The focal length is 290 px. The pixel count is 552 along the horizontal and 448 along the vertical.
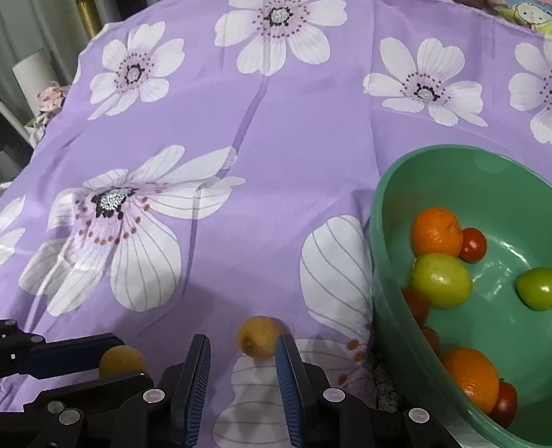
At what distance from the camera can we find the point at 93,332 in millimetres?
174

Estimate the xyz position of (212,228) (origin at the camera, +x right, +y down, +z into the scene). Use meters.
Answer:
(-0.048, 0.003, 0.216)

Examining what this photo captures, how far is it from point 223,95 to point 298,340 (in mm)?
418

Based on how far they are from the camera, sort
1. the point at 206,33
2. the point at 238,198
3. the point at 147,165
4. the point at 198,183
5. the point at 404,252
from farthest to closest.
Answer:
1. the point at 206,33
2. the point at 147,165
3. the point at 198,183
4. the point at 238,198
5. the point at 404,252

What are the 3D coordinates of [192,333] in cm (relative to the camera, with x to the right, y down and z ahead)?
(-5.5, 7.1, 17.2)

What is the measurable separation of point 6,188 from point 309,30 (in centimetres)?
78.2

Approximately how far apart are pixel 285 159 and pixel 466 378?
25.1cm

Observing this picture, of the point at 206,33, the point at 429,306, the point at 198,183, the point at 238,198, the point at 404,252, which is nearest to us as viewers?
the point at 429,306

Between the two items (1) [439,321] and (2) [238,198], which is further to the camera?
(2) [238,198]

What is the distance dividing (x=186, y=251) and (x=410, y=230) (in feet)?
0.558

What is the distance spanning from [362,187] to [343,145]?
104 millimetres

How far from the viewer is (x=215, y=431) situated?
12.6 centimetres

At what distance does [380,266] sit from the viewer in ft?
0.365

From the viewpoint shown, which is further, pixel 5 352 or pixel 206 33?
pixel 206 33

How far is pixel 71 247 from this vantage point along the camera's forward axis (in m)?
0.227

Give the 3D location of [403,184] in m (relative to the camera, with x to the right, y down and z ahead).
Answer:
(0.080, -0.027, 0.168)

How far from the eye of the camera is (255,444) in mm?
118

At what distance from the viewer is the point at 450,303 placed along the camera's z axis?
15.6 cm

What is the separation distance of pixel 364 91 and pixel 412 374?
0.451 m

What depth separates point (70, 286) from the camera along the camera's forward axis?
0.669 feet

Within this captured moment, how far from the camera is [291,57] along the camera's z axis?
18.14 inches

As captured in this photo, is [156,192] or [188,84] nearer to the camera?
[156,192]

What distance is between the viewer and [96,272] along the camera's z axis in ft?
0.700
